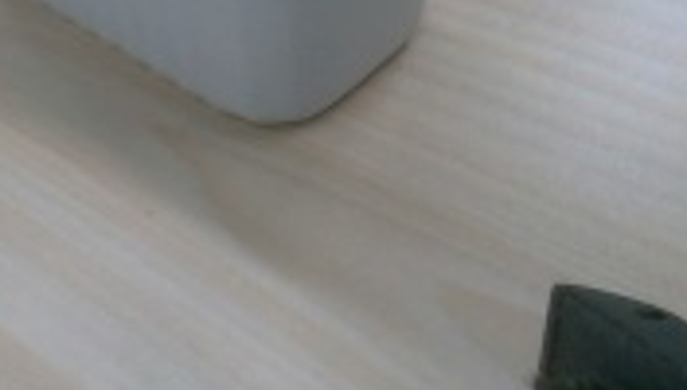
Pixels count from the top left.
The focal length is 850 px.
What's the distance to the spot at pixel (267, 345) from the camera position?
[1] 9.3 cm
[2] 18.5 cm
2
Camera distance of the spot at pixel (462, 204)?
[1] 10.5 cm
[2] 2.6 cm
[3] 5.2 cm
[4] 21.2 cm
4
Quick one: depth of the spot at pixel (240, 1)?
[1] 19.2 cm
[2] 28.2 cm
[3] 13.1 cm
1
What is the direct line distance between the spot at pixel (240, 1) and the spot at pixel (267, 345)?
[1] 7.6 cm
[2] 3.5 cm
1
